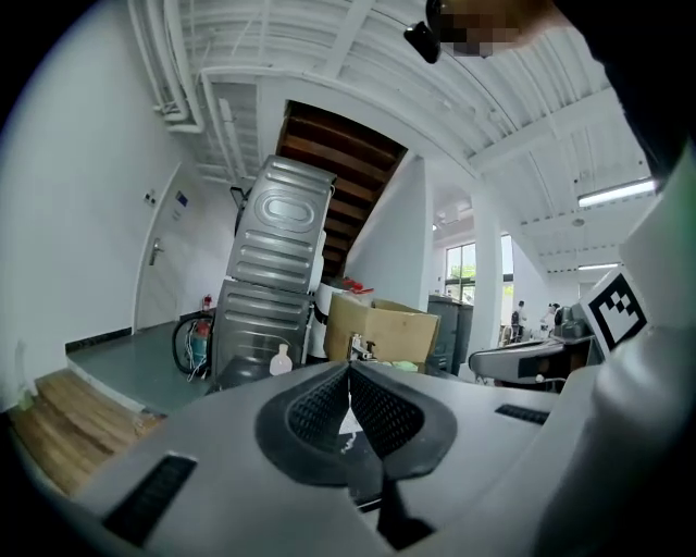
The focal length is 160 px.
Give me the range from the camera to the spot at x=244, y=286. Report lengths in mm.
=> around 799 mm
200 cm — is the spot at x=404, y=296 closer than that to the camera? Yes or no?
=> yes
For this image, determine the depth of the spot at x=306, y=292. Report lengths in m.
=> around 0.924 m
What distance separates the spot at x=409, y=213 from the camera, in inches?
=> around 58.4 in
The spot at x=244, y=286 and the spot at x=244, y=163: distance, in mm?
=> around 2029 mm
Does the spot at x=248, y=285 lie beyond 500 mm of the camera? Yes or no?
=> yes
